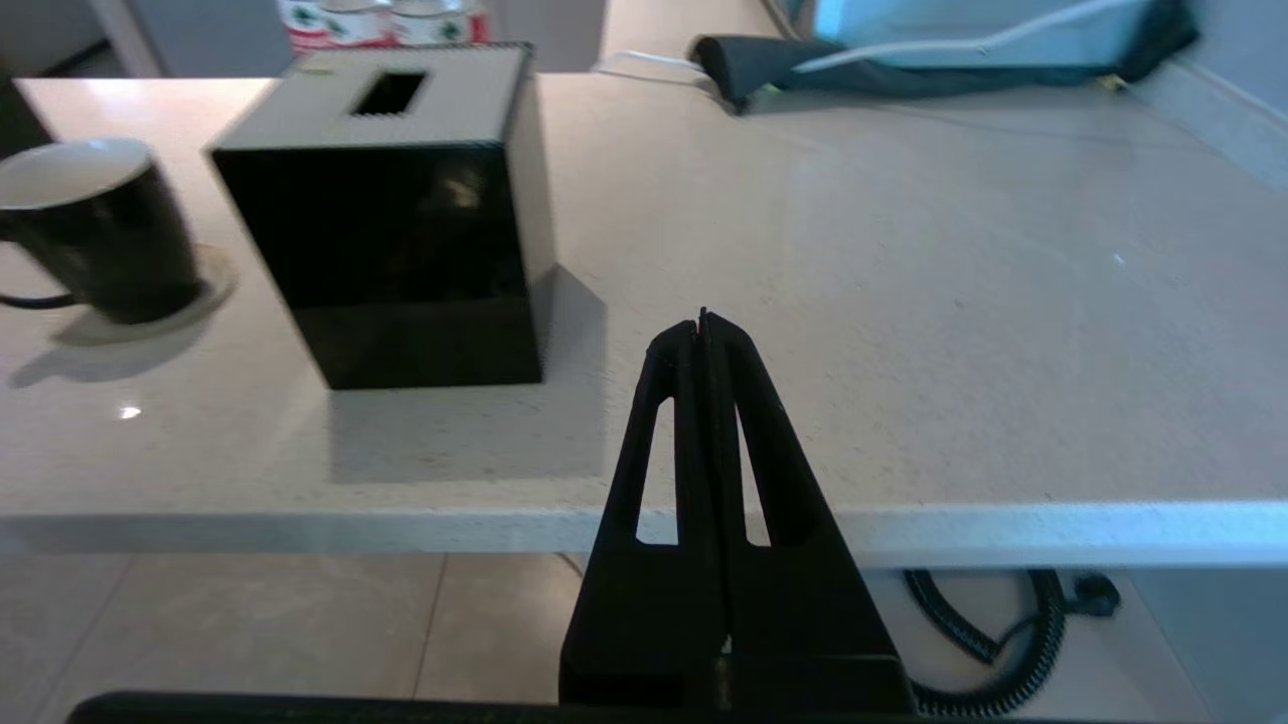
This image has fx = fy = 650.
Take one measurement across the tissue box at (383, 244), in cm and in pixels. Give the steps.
Real span ≈ 18.5 cm
Endpoints: (375, 51), (389, 386)
Apparent span = √((389 - 375)² + (386 - 51)²) = 335 px
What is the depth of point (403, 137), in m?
0.28
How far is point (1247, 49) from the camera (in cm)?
55.0
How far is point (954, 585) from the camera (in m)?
0.69
